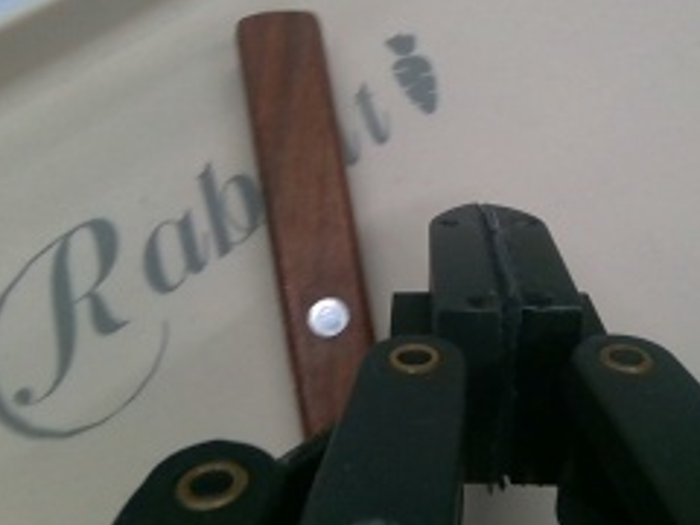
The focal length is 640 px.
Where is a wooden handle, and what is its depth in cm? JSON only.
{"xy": [310, 228], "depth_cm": 10.9}
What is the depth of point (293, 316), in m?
0.10
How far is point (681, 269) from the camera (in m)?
0.12
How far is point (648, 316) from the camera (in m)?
0.12
